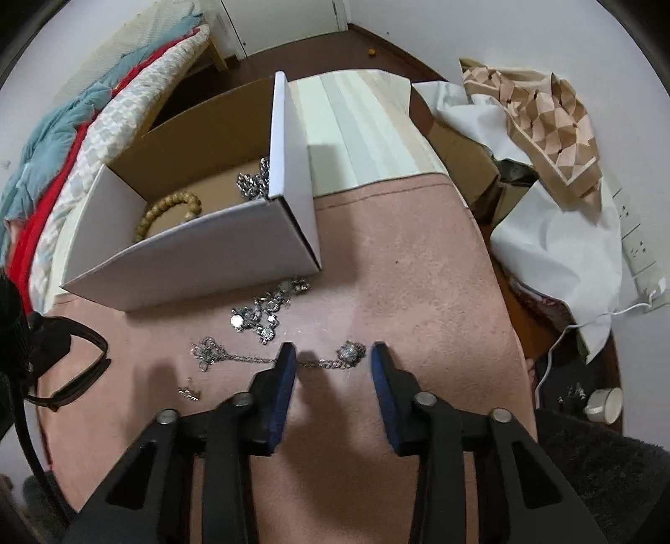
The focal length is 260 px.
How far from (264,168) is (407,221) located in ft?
0.374

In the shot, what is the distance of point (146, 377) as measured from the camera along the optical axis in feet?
0.480

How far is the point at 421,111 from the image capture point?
2.658 feet

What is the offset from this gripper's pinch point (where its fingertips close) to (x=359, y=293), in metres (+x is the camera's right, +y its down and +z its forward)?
(0.013, -0.031, 0.012)

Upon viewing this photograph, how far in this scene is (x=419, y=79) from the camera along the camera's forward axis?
0.905 meters

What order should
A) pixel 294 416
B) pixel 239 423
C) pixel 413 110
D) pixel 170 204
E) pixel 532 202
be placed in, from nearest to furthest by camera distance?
pixel 239 423 → pixel 294 416 → pixel 170 204 → pixel 532 202 → pixel 413 110

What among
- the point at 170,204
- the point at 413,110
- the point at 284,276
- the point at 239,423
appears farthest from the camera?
the point at 413,110

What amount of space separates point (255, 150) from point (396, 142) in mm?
114

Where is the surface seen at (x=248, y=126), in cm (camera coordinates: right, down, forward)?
(-6.4, -12.0, 16.2)

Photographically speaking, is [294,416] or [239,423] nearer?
[239,423]

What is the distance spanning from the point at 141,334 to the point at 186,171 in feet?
0.470

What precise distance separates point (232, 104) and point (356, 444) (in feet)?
0.748

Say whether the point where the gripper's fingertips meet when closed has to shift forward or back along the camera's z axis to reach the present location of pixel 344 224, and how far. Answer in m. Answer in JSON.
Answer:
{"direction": "forward", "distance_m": 0.029}

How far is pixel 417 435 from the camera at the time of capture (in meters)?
0.061

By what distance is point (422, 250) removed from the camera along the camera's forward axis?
14.4 centimetres

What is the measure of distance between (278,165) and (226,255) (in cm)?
5.1

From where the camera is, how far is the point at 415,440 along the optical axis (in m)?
0.060

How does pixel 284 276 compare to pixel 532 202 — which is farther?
pixel 532 202

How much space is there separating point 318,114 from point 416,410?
0.244 m

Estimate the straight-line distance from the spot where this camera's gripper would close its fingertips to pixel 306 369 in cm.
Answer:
1.8

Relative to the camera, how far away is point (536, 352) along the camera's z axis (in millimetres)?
466

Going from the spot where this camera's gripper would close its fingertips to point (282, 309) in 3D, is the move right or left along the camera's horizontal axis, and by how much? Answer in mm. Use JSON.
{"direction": "left", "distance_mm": 30}

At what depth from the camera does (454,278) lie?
0.135 m

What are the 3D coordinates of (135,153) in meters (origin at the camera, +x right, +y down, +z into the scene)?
(-0.168, -0.111, 0.149)

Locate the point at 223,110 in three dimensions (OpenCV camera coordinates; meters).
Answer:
(-0.079, -0.126, 0.143)

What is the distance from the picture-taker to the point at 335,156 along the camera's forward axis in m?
0.180
